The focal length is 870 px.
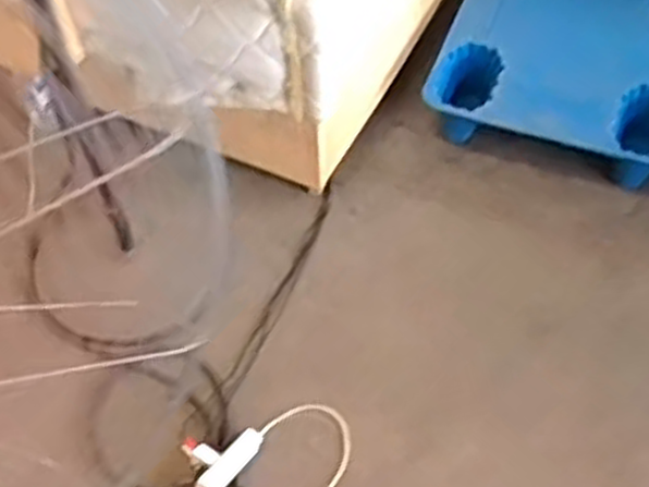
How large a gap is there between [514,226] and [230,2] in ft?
2.803

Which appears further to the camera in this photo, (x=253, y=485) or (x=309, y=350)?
(x=309, y=350)

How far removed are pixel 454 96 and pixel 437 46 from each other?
209mm

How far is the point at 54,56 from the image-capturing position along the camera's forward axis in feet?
4.782

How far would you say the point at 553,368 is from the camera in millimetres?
1843

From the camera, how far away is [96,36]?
2.046 m

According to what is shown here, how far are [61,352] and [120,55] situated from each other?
2.313ft

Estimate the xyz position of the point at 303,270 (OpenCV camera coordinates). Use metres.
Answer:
(-0.048, 0.063, 1.964)

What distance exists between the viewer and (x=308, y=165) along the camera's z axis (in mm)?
2014

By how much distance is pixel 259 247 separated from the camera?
194.3 centimetres

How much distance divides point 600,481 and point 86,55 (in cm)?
149.9

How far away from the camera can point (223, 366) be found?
1849 mm

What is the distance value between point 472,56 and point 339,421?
40.75 inches

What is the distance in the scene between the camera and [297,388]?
1788mm

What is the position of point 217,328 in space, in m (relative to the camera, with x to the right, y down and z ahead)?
(-0.230, 0.184, 1.872)

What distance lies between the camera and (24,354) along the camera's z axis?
1.752 metres

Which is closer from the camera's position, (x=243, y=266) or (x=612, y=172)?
(x=243, y=266)

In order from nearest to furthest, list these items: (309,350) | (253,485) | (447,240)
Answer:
(253,485) → (309,350) → (447,240)

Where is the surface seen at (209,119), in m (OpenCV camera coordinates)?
(-0.257, -0.275, 1.975)

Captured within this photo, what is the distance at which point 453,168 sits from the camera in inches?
86.18

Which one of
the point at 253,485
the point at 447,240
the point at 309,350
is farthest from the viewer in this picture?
the point at 447,240

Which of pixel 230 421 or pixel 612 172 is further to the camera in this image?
pixel 612 172

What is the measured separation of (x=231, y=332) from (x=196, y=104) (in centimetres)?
50.7
